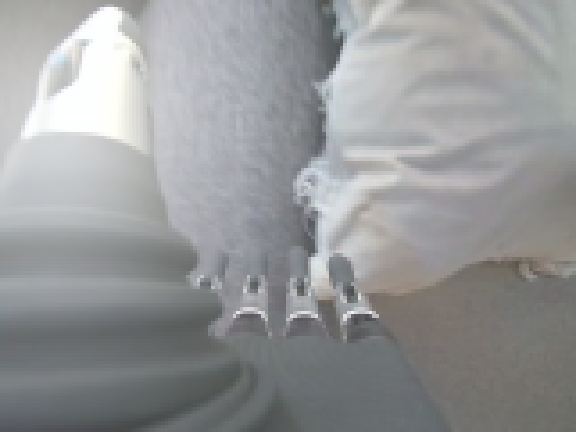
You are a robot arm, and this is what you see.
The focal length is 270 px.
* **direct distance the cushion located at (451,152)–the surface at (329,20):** 13.8 cm.
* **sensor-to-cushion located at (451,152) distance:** 16.4 cm.
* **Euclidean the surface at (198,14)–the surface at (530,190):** 28.4 cm.
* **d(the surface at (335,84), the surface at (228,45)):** 9.0 cm.
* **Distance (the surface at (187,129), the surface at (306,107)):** 10.8 cm.
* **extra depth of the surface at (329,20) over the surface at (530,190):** 2.9 cm.
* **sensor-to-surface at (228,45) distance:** 20.9 cm.
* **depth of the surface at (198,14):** 22.2 cm.
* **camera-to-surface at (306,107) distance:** 21.3 cm.
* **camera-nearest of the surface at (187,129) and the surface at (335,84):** The surface at (335,84).
